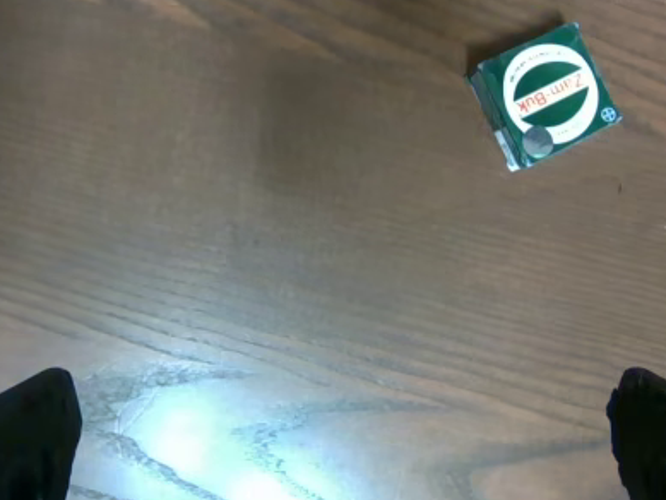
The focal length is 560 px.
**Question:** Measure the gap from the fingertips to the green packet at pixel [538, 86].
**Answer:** Distance is 257mm.

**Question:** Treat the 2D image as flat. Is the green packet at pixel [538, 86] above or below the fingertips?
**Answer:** In the 2D image, the green packet at pixel [538, 86] is above the fingertips.

